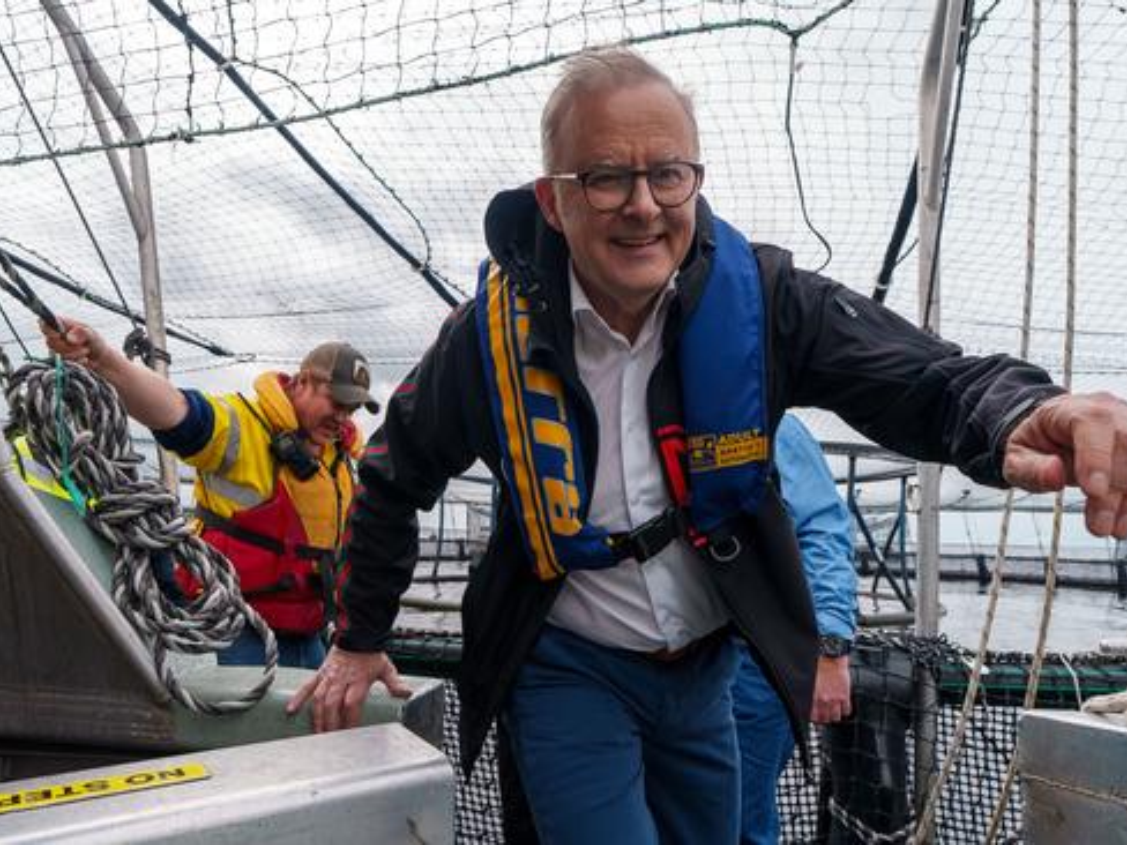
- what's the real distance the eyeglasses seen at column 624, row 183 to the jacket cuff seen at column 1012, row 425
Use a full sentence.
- As the crow flies, the eyeglasses seen at column 624, row 183 to the jacket cuff seen at column 1012, row 425 is 398 millimeters.
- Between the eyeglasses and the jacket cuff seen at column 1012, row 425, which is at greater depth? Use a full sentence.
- Comparing the eyeglasses with the jacket cuff seen at column 1012, row 425, the object at greater depth is the eyeglasses.
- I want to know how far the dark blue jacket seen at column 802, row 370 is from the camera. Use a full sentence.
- By my estimate, the dark blue jacket seen at column 802, row 370 is 1040 millimeters from the camera.
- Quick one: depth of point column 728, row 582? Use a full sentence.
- Relative to the camera, point column 728, row 582 sits at a depth of 1000 millimeters.
